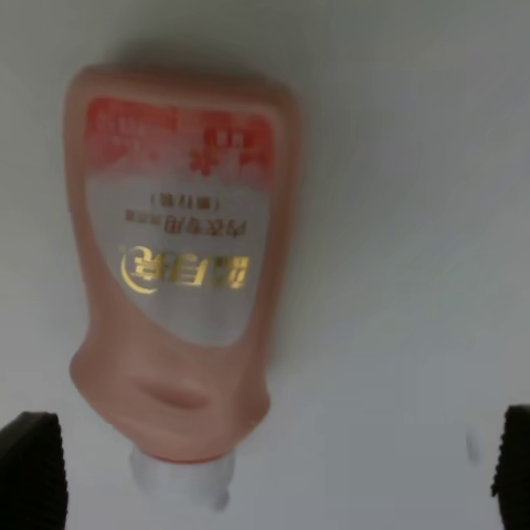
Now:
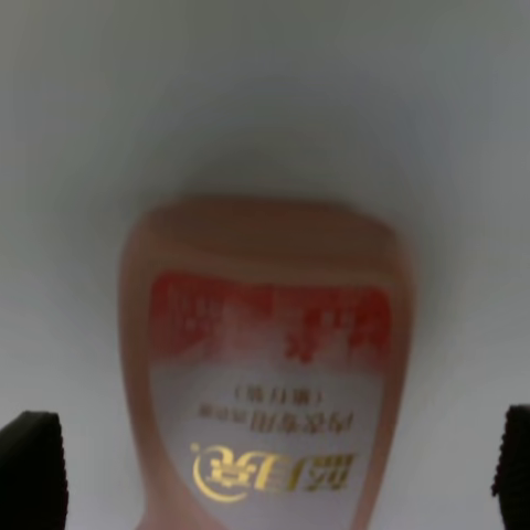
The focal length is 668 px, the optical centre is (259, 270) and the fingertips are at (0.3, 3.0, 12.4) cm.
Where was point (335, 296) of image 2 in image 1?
[227, 119]
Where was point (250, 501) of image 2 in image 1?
[166, 293]
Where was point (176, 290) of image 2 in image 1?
[103, 114]
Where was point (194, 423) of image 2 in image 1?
[121, 226]
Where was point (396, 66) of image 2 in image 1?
out of view
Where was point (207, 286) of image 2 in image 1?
[126, 108]
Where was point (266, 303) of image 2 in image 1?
[172, 123]
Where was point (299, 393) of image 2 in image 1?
[202, 200]
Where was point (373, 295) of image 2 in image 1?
[258, 119]
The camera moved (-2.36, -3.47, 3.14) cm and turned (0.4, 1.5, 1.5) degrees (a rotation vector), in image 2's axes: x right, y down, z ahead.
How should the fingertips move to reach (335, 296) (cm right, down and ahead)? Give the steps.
In image 1: (227, 119)
Lens distortion: small
Without the rotation = (227, 119) rotated by (-0.4, -1.5, -1.5) degrees = (206, 125)
Parallax in y = 125 - 296 = -171 px
Pixels from centre = 125 - 270 = -145 px
Depth = (focal length * move down - pixels from centre * move ahead) / parallax = (668 * (-3.47) - (-145) * 3.14) / (-171) = (-2317.96 - (-455.3)) / (-171) = -1862.66 / (-171) = 10.9 cm
Right of the camera = (x - centre x) * depth / focal length = (335 - 259) * 10.9 / 668 = 1.2 cm
Down from the camera = (y - centre y) * depth / focal length = (296 - 270) * 10.9 / 668 = 0.4 cm
From the fingertips = (right, down, depth) - fingertips = (1.2, 0.4, 10.9) - (0.3, 3.0, 12.4) = (0.9, -2.6, -1.5) cm
Between the fingers? no
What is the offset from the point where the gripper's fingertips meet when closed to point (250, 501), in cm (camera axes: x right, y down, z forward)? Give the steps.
In image 1: (166, 293)
Lens distortion: small
Without the rotation = (166, 293) rotated by (-0.4, -1.5, -1.5) degrees = (149, 300)
Parallax in y = 300 - 501 = -201 px
Pixels from centre = 300 - 270 = 30 px
Depth = (focal length * move down - pixels from centre * move ahead) / parallax = (668 * (-3.47) - 30 * 3.14) / (-201) = (-2317.96 - 94.2) / (-201) = -2412.16 / (-201) = 12.0 cm
Right of the camera = (x - centre x) * depth / focal length = (250 - 259) * 12.0 / 668 = -0.2 cm
Down from the camera = (y - centre y) * depth / focal length = (501 - 270) * 12.0 / 668 = 4.1 cm
From the fingertips = (right, down, depth) - fingertips = (-0.2, 4.1, 12.0) - (0.3, 3.0, 12.4) = (-0.5, 1.1, -0.4) cm
Between the fingers? yes
